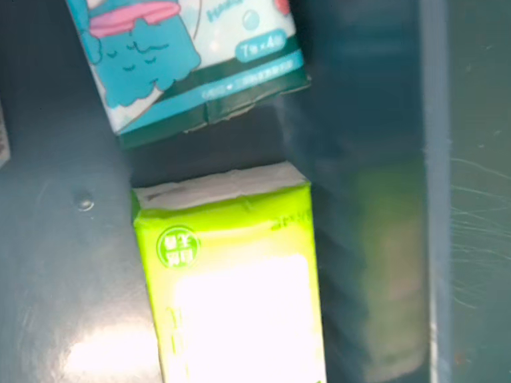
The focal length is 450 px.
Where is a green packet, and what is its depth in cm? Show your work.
Position in the image: (222, 228)
Edges: (154, 321), (318, 290)
Size in the image = √((318 - 154)² + (321 - 290)²) = 167 px
True size ≈ 5.0 cm
Depth = focal length × true size / size in the image = 450 × 5.0 / 167 = 13.5 cm
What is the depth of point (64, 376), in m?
0.155
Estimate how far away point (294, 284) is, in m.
0.136
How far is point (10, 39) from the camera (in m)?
0.126
